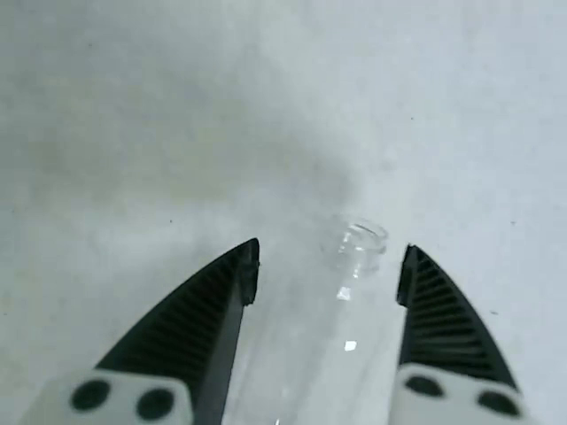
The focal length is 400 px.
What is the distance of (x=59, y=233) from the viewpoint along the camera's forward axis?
146 millimetres

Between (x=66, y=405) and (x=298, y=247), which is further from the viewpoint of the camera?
(x=298, y=247)

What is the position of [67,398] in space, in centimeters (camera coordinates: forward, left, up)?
(7.1, 3.9, -3.3)

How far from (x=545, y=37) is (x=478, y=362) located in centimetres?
12.1

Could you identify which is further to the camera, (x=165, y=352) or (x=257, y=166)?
(x=257, y=166)

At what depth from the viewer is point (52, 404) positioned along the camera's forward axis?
0.070m

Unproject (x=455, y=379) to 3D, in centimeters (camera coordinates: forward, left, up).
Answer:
(7.7, -3.2, -3.2)

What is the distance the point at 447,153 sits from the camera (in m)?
0.148

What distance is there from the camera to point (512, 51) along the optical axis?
0.140 m

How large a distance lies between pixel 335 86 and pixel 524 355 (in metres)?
0.144

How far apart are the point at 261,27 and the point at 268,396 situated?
0.147m

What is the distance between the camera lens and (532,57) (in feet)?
0.466

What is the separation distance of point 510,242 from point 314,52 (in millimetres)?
107

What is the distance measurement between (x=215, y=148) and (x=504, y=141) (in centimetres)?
10.6

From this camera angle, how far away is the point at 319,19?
0.132 metres

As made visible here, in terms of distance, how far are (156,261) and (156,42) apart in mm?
77

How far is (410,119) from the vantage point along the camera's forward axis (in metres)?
0.144

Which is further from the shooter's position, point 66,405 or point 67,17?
point 67,17

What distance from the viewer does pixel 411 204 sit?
15.3 centimetres

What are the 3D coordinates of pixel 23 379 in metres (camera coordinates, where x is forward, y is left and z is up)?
(0.163, 0.110, -0.068)

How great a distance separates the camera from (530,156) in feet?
0.496
